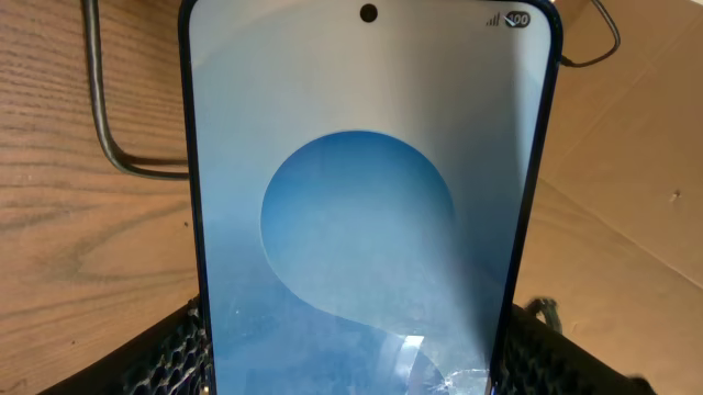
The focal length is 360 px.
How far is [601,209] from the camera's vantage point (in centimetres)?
74.0

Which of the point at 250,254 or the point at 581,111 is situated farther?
the point at 581,111

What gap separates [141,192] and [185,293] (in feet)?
0.46

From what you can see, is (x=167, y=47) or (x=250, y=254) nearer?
(x=250, y=254)

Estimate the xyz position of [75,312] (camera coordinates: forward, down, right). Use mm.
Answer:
(218, 70, -172)

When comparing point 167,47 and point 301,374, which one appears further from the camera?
point 167,47

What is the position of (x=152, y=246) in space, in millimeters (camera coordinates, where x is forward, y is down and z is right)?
(230, 31, -131)

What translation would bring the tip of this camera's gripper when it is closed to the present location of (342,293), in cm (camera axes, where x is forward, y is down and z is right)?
(-1.0, -1.1, -0.2)

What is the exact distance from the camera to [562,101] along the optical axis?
2.506 feet

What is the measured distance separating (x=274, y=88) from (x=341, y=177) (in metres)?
0.02

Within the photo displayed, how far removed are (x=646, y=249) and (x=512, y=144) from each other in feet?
2.78

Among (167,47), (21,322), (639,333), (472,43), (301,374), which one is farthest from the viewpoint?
(639,333)

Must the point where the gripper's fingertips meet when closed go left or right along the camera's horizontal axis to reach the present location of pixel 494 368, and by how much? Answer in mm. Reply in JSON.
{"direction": "right", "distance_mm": 36}

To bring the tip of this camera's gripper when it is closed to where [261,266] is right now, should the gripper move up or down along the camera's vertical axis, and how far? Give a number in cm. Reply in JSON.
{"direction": "up", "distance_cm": 1.8}

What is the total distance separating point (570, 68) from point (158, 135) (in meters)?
0.84

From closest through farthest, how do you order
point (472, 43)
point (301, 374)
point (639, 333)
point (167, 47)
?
point (472, 43)
point (301, 374)
point (167, 47)
point (639, 333)

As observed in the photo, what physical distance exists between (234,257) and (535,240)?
84.9 cm

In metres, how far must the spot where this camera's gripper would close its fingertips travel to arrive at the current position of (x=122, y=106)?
0.14

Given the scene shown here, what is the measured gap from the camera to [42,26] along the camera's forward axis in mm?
116

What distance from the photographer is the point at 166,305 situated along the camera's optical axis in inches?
11.53

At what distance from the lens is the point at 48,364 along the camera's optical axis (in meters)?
0.23

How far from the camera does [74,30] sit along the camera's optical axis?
12.3cm

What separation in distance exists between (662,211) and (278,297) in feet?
2.85

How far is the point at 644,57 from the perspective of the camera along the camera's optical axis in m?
0.69

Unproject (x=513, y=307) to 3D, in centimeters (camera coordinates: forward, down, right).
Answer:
(9.2, 2.8, 4.2)

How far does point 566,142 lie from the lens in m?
0.76

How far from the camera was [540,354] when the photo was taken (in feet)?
0.25
